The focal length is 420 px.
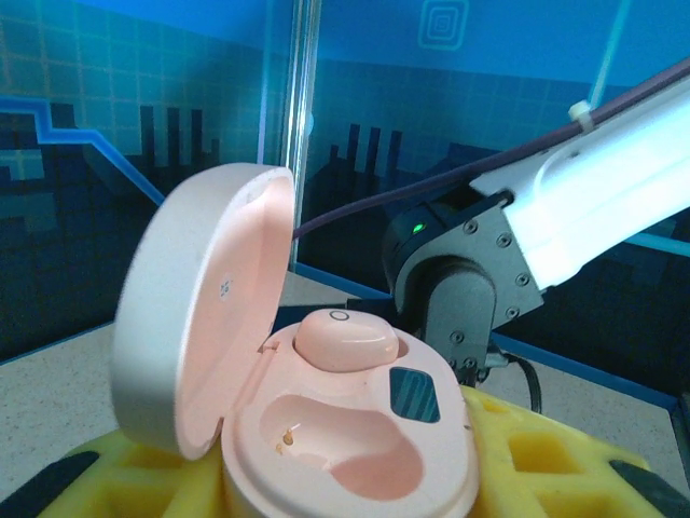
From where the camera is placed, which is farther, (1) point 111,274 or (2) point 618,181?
(1) point 111,274

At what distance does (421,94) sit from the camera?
70.3 cm

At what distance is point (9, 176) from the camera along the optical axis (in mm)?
463

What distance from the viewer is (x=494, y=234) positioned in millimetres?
187

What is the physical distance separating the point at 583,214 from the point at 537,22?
539 mm

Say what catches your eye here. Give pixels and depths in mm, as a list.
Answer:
- pink charging case (431, 459): 56 mm

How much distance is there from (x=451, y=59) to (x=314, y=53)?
0.263 metres

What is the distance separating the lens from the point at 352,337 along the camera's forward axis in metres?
0.079

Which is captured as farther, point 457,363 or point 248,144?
point 248,144

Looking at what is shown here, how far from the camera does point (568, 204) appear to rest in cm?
19.0

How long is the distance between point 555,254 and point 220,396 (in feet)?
0.577

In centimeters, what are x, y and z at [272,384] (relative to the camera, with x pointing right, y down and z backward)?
(-1.2, 2.1, -6.8)

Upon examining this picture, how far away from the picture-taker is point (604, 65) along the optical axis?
1.863ft

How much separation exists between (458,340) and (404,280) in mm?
36

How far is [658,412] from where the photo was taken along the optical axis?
0.555 m

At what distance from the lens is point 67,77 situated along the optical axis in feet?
1.589

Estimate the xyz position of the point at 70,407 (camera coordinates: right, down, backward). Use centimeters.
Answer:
(-28.7, 15.6, -43.5)
